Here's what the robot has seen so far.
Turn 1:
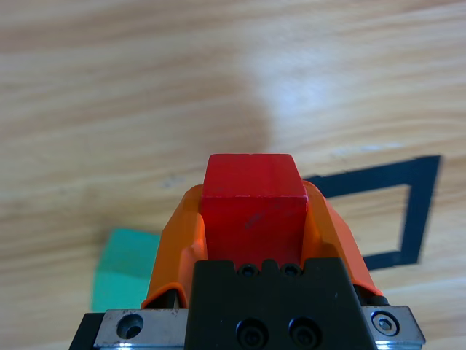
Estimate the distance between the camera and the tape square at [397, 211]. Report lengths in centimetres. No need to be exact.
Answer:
About 21 centimetres.
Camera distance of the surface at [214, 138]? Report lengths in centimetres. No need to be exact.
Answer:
About 17 centimetres.
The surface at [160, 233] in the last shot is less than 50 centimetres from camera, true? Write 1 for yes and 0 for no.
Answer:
1
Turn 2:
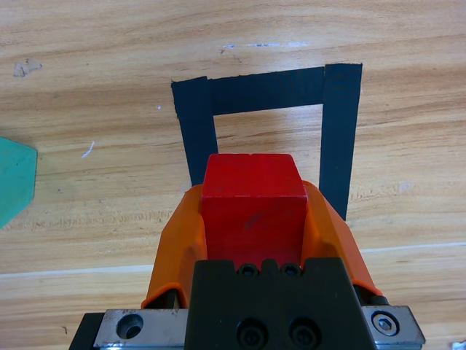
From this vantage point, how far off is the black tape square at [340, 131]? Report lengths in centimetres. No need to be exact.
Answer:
About 17 centimetres.
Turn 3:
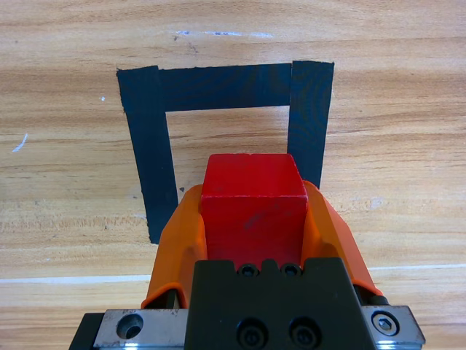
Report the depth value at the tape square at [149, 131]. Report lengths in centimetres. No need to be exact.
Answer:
About 15 centimetres.
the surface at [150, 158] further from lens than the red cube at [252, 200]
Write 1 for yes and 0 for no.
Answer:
1
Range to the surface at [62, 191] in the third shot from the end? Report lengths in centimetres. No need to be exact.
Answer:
About 19 centimetres.
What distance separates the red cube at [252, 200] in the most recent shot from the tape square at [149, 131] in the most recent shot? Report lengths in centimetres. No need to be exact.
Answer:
About 7 centimetres.
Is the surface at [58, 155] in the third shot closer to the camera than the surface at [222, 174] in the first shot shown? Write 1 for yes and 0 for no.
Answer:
0
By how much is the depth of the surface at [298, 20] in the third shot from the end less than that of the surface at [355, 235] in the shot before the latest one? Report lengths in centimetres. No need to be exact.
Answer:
6 centimetres.
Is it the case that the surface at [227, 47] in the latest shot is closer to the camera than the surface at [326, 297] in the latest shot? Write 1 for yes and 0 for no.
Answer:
0
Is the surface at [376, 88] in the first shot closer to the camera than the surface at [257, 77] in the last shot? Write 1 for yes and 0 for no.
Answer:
0
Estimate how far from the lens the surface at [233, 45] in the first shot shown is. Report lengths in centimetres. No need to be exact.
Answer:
About 15 centimetres.
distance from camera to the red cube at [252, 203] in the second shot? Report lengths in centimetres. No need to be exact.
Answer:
About 11 centimetres.
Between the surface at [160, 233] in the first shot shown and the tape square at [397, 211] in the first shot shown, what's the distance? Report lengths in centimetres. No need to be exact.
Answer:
About 17 centimetres.
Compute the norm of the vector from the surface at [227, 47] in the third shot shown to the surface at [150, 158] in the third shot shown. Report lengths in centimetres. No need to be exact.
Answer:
About 7 centimetres.
